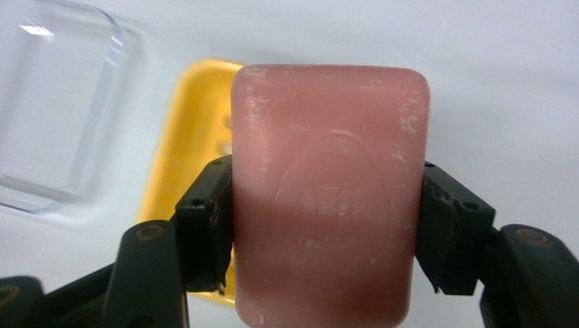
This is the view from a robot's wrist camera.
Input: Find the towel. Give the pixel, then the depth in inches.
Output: not visible
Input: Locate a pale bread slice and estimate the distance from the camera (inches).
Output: no pale bread slice visible
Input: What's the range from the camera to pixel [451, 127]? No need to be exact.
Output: about 8 inches
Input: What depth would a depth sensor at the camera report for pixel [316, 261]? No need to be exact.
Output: about 3 inches
